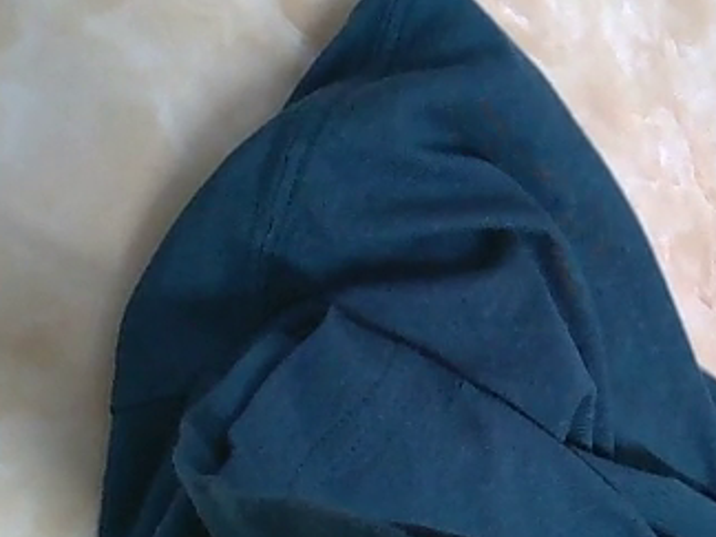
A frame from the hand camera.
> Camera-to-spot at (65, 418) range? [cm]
19.1 centimetres
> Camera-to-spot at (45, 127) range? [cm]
19.8 centimetres
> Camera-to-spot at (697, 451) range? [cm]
28.4 centimetres
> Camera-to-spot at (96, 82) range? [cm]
20.6 centimetres
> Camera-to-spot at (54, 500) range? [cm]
18.8 centimetres
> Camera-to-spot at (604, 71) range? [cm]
31.6 centimetres
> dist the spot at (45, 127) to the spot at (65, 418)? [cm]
6.2 centimetres
